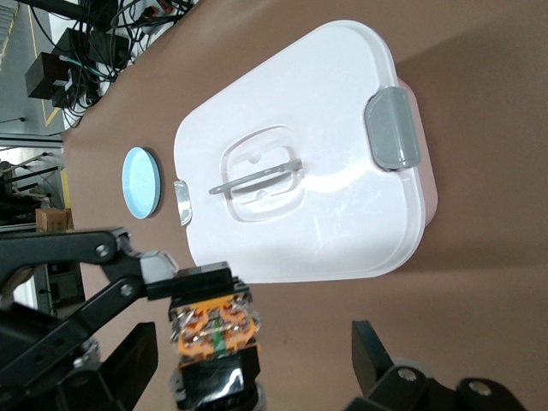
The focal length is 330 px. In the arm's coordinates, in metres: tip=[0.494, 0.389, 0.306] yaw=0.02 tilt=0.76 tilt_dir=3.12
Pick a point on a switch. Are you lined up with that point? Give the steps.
Switch: at (215, 328)
Where the gripper would land if lowered straight down: (254, 327)
Offset right in the picture ≈ 0.007 m (as if seen from straight overhead; perspective puts the point's pixel left of the landing spot)
Offset up in the picture ≈ 0.012 m
Picture right, in the arm's axes = (cos(yaw), sin(yaw)) = (cos(0.02), sin(0.02)) = (1.000, 0.020)
Picture up, in the arm's axes = (-sin(yaw), cos(yaw)) = (-0.020, 1.000)
Move = offset right * picture right + offset up * picture up = 0.007 * (1.000, 0.020) + 0.012 * (-0.020, 1.000) = (0.007, 0.012) m
Target = tip + move = (0.494, 0.389) + (0.007, 0.012) = (0.501, 0.401) m
Length of the move = sqrt(0.007^2 + 0.012^2) = 0.014 m
Lined up (within 0.02 m)? 0.014 < 0.02, so yes
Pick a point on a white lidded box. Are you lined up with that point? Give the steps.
White lidded box: at (291, 128)
Where the gripper would land if lowered straight down: (254, 327)
Offset right in the picture ≈ -0.103 m (as if seen from straight overhead; perspective puts the point's pixel right of the landing spot)
Offset up in the picture ≈ 0.123 m
Picture right, in the arm's axes = (cos(yaw), sin(yaw)) = (cos(0.02), sin(0.02)) = (1.000, 0.020)
Picture up, in the arm's axes = (-sin(yaw), cos(yaw)) = (-0.020, 1.000)
Move = offset right * picture right + offset up * picture up = -0.103 * (1.000, 0.020) + 0.123 * (-0.020, 1.000) = (-0.105, 0.121) m
Target = tip + move = (0.494, 0.389) + (-0.105, 0.121) = (0.389, 0.510) m
Length of the move = sqrt((-0.105)^2 + 0.121^2) = 0.160 m
Lined up (within 0.02 m)? 0.160 >= 0.02, so no
